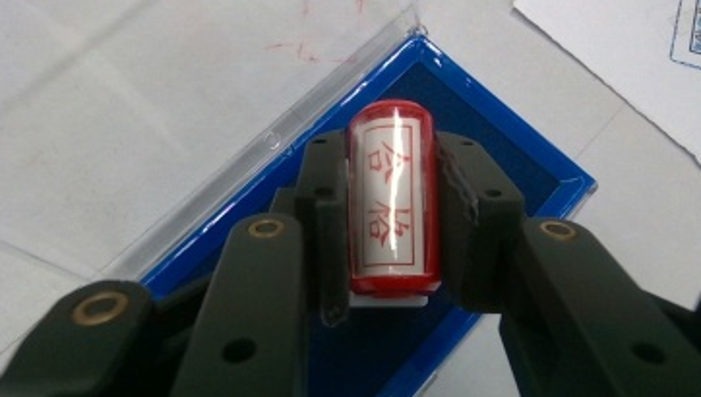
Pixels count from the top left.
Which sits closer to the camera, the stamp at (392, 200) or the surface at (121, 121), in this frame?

The stamp at (392, 200)

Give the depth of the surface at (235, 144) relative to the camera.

15.8 centimeters

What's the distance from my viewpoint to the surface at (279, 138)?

15.9 centimeters

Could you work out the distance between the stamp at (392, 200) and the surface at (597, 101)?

11.7 centimeters

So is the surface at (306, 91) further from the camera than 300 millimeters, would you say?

No

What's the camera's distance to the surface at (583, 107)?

16.6 centimeters

